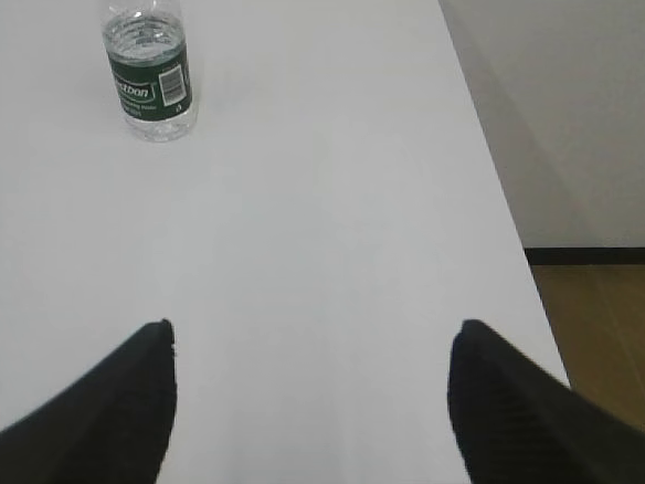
| the surface at (164, 161) depth value | 17.6in |
| viewer distance to the surface at (616, 37) | 30.7in |
| the surface at (402, 185) depth estimate | 17.8in |
| camera-to-surface at (434, 439) distance | 13.0in |
| the surface at (372, 404) observed depth | 13.3in |
